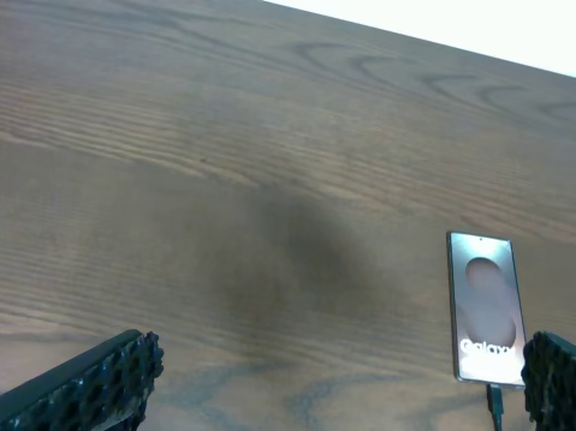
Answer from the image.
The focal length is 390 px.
(1) Does the TCP fall short of the phone at (487, 318) after 19 centimetres along its heading? True or false?
Solution: true
(2) Please report the left/right offset of the phone at (487, 318) from the gripper. Use centimeters. No need to be exact. Write numbers in words.
Solution: right fifteen centimetres
